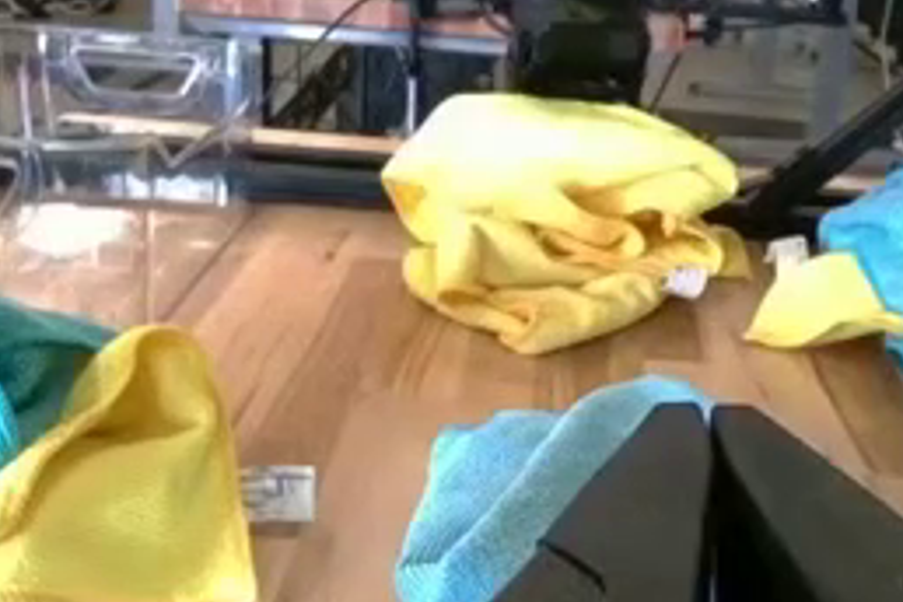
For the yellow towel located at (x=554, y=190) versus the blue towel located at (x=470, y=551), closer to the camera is the blue towel.
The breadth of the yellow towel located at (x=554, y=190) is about 175mm.
